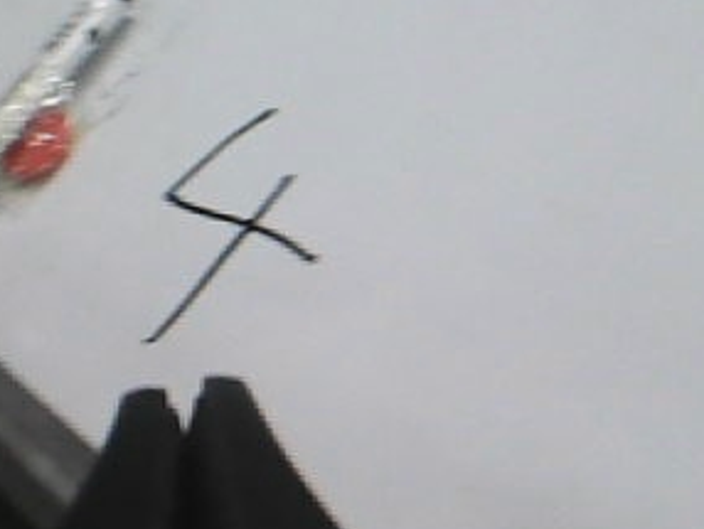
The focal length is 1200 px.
Estimate the camera's range to the point at [97, 190]. Give it in millimeters.
Answer:
419 millimetres
Which is nearer to us in this shot, the point at [385, 399] or the point at [52, 249]?
Answer:
the point at [385, 399]
Please give distance of the point at [52, 249] from the point at [301, 279]. Give it in millimeters.
Answer:
101 millimetres
